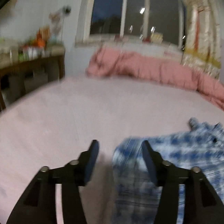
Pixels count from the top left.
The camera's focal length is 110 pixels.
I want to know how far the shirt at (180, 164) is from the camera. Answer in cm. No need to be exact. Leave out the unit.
17
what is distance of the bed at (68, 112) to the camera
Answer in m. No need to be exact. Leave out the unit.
0.32
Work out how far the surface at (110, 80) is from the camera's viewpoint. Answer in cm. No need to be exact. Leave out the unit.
68
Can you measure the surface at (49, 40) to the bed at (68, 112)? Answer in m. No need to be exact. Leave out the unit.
1.27
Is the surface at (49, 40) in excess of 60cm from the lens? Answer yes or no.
Yes
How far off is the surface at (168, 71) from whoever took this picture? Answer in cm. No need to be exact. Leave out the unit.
69
